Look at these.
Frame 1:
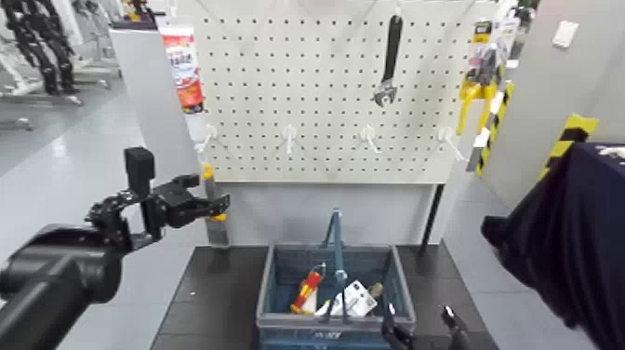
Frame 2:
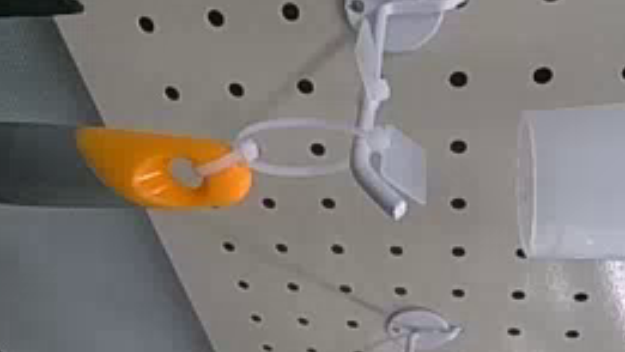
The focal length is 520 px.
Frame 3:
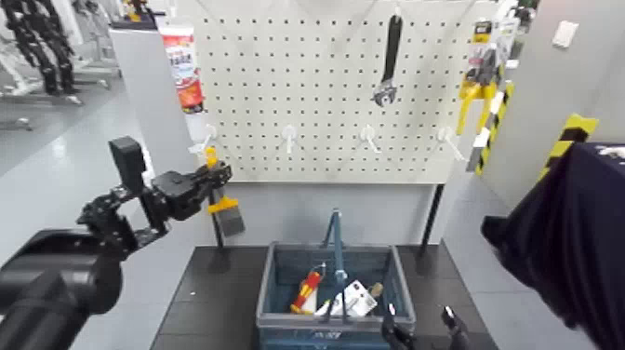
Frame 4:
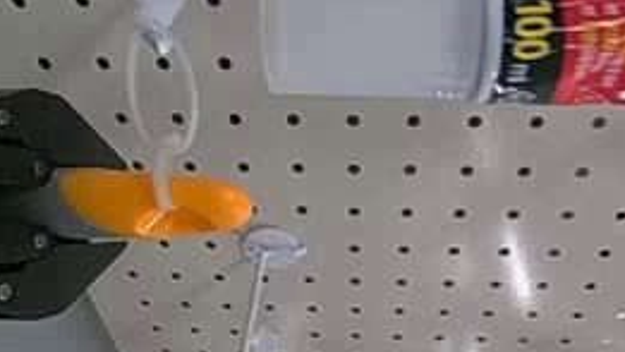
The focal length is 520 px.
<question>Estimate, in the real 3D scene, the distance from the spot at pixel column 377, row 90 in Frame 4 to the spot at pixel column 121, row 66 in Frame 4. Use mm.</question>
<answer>~160 millimeters</answer>
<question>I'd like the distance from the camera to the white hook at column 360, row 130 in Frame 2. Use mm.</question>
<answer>~117 millimeters</answer>
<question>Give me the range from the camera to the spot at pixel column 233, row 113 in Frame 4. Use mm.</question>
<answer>~259 millimeters</answer>
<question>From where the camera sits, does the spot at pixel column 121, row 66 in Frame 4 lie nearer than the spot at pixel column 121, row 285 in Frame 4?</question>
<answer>yes</answer>
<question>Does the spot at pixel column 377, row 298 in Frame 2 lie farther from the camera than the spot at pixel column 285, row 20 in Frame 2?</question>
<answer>yes</answer>
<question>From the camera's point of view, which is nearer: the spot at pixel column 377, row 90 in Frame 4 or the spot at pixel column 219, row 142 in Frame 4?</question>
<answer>the spot at pixel column 377, row 90 in Frame 4</answer>
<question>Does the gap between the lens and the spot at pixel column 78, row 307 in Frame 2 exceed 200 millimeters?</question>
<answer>yes</answer>
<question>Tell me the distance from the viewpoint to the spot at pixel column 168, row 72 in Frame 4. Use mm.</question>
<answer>~248 millimeters</answer>
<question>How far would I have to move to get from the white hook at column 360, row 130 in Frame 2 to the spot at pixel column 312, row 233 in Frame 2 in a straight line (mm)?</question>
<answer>~140 millimeters</answer>
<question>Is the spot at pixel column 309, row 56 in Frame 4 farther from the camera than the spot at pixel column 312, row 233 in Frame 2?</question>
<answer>no</answer>
